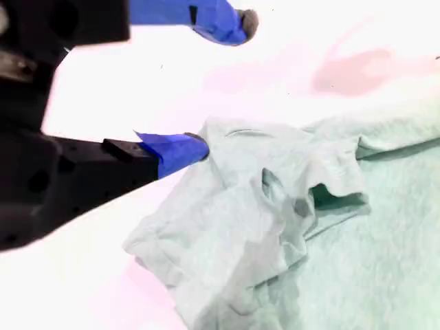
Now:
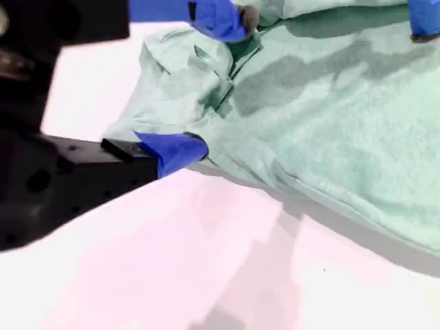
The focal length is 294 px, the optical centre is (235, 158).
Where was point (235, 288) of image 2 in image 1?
out of view
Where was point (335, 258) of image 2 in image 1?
out of view
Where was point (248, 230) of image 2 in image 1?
out of view
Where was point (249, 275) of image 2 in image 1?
out of view
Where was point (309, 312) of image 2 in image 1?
out of view
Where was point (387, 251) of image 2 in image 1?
out of view
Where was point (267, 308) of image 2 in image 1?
out of view
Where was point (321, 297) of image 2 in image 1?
out of view
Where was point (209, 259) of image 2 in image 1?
out of view
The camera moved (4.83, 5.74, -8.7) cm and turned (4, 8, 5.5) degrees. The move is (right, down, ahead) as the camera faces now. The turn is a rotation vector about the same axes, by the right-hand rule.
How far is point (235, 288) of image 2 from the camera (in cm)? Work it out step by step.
Match in image 1: out of view, so can't triangulate
Estimated depth ≈ 15.9 cm
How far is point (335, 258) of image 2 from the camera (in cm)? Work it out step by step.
Match in image 1: out of view, so can't triangulate
Estimated depth ≈ 13.9 cm
